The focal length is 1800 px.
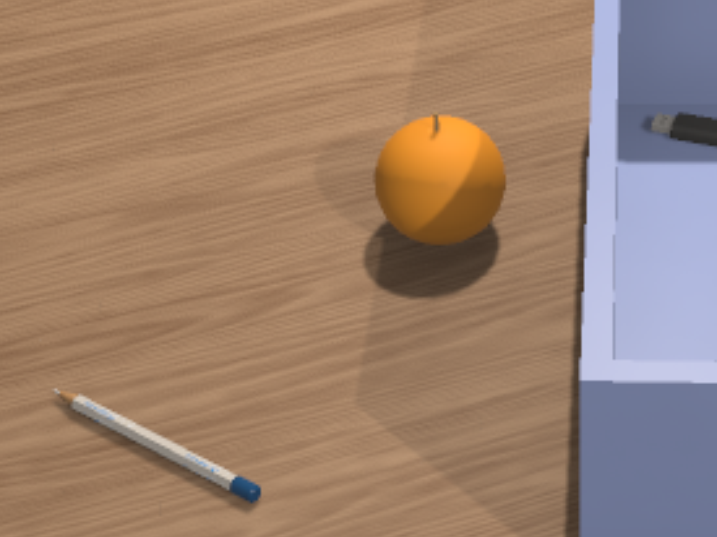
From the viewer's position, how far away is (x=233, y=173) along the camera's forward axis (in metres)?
1.029

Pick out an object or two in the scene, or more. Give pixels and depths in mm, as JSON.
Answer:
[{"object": "plug", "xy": [697, 129], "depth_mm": 1004}, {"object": "pencil", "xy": [162, 447], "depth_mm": 846}]

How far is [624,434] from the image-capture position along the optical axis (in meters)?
0.707

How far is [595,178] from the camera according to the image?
2.606 ft

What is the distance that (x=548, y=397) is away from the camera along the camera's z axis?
2.827 ft

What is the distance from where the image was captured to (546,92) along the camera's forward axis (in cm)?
106.8
